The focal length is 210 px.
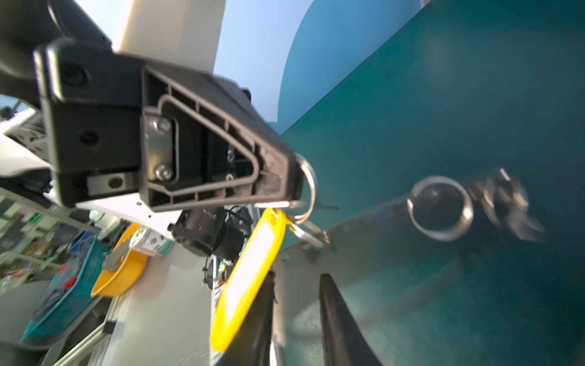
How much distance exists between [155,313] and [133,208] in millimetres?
342

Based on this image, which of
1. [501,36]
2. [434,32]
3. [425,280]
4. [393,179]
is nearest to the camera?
[425,280]

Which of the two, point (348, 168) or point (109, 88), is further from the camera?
point (348, 168)

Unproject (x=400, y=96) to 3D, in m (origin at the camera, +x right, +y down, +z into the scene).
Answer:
(0.222, -0.138, 0.432)

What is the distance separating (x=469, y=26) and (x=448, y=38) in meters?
0.039

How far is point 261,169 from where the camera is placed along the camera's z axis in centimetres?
7.7

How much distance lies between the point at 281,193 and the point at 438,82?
0.453m

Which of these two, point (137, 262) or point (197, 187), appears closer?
point (197, 187)

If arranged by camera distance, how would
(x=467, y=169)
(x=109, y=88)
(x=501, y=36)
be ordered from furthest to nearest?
(x=501, y=36), (x=467, y=169), (x=109, y=88)

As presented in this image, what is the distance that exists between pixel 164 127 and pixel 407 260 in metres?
0.292

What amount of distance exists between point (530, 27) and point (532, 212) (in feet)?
1.067

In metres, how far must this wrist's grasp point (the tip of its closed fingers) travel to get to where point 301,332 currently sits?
0.254

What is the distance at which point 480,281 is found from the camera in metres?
0.212

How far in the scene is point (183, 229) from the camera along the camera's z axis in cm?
33.0

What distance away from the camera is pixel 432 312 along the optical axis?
22.1cm

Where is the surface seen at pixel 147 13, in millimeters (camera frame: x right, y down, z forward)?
(-62, -60, 86)

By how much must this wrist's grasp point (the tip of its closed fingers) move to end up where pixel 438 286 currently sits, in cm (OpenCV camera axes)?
(16.2, 7.5, 13.5)

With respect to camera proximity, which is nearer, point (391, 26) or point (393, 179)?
point (393, 179)

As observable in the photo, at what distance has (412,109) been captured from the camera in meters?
0.394

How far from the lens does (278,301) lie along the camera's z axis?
13.12 inches

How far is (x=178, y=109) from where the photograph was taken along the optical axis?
89 mm

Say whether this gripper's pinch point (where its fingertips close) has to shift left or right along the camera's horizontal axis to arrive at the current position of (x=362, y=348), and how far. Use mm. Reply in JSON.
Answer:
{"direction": "right", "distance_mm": 20}

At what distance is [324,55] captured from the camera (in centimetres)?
60.0

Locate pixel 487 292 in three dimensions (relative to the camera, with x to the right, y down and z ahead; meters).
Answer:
(0.193, 0.119, 0.206)

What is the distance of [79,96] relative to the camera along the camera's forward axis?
0.250 ft

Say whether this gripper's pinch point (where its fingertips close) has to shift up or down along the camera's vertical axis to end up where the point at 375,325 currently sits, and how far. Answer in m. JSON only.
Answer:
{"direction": "down", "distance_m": 0.125}

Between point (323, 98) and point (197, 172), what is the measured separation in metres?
0.573
